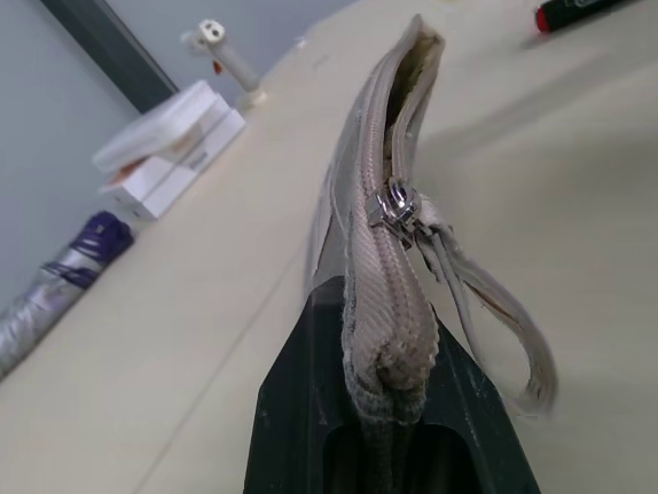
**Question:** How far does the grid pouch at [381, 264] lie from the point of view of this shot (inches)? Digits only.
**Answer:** 2.7

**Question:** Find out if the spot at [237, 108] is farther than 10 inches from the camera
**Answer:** Yes.

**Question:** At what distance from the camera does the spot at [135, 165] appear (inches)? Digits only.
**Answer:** 21.1

